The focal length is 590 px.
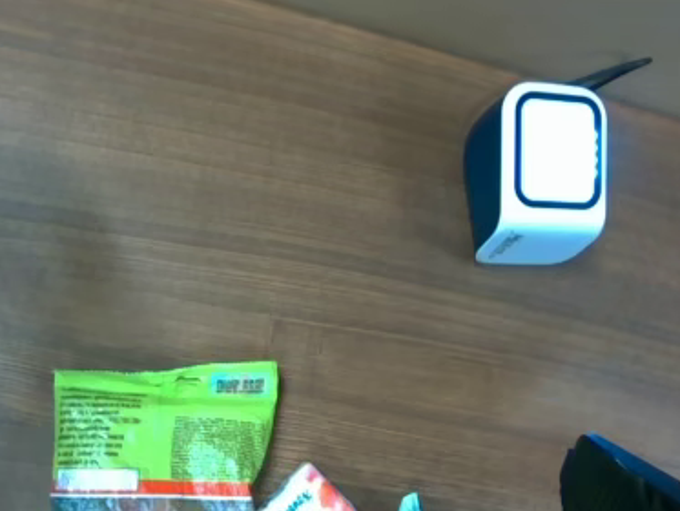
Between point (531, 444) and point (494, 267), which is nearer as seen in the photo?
point (531, 444)

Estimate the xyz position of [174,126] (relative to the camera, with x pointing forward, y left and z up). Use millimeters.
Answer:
(456, 131, 101)

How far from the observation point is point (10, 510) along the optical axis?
335mm

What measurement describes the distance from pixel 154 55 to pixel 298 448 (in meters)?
0.33

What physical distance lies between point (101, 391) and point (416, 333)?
0.758 feet

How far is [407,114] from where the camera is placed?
1.727 ft

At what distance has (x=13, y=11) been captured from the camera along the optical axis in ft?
1.47

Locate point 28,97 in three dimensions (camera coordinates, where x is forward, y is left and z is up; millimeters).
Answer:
(428, 239, 121)

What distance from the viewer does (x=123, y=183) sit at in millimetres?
427

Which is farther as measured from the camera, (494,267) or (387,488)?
(494,267)

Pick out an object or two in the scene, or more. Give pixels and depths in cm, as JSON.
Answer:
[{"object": "green packet", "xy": [164, 460], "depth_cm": 34.7}, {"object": "scanner", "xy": [540, 176], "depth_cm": 45.0}]

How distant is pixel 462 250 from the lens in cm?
49.4

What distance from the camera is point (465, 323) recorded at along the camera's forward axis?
1.546ft

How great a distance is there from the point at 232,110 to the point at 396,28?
0.18m

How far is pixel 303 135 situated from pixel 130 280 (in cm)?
18.4

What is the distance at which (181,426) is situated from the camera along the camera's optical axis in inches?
14.03

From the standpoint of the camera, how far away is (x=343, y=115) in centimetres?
50.6

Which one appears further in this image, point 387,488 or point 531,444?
point 531,444
